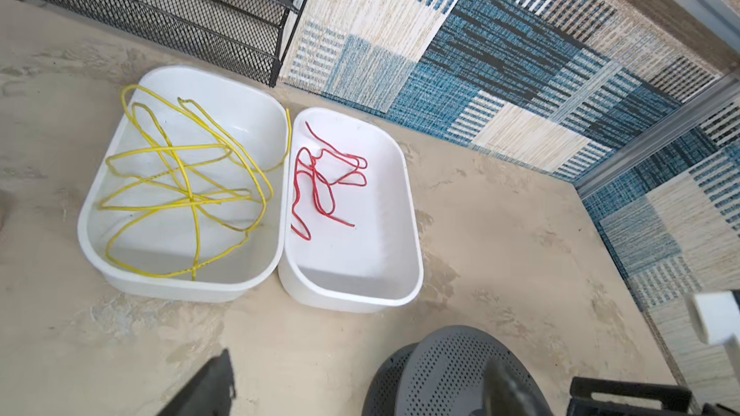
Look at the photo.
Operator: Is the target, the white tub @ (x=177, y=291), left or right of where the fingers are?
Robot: Left
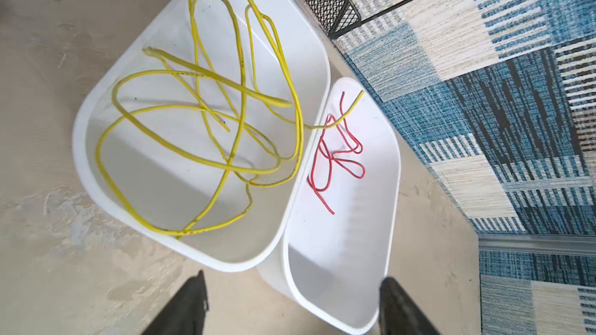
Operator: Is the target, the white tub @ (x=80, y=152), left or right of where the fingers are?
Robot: Left
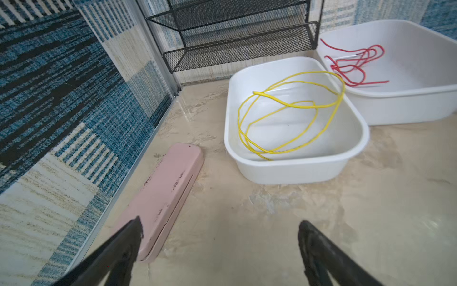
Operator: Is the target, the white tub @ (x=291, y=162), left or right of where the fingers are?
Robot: Right
